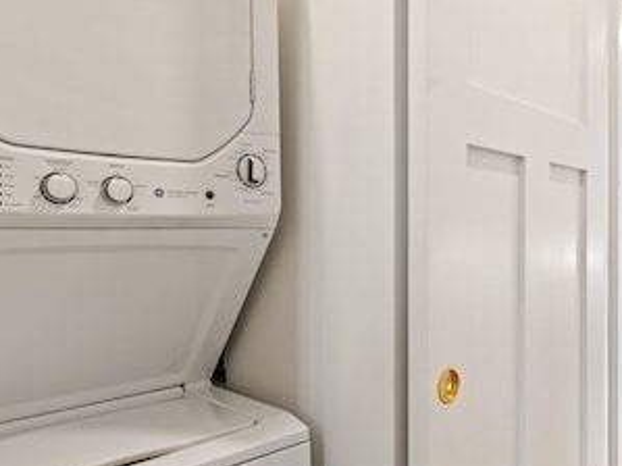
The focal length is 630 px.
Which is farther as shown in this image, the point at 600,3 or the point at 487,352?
the point at 600,3

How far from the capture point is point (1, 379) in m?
0.95

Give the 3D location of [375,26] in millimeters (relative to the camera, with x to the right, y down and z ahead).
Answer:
(103, -317, 949)

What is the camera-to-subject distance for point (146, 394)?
1113 mm

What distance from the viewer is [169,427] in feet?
3.28

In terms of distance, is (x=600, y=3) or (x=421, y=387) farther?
(x=600, y=3)

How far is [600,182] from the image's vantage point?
140cm

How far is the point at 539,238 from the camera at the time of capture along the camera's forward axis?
1.19m

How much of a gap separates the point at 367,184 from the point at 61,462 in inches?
21.5

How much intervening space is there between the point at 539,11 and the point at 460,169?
0.45m

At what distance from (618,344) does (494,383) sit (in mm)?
948

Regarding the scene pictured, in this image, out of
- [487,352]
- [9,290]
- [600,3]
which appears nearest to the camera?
[9,290]

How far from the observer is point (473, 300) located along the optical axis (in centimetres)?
103

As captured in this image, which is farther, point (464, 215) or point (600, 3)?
point (600, 3)

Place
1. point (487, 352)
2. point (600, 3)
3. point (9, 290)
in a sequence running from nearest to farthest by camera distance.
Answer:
point (9, 290)
point (487, 352)
point (600, 3)

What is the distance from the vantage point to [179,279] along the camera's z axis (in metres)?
1.03

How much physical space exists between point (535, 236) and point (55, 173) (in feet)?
2.70

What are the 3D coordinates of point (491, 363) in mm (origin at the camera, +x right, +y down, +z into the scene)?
(323, 229, 1081)

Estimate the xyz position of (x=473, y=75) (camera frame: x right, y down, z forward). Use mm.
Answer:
(274, -263, 1013)

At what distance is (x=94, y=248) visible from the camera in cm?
91

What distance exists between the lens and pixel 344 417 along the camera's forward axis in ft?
3.33

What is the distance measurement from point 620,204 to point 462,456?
1.24 m

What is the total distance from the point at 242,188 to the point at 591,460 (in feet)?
3.39
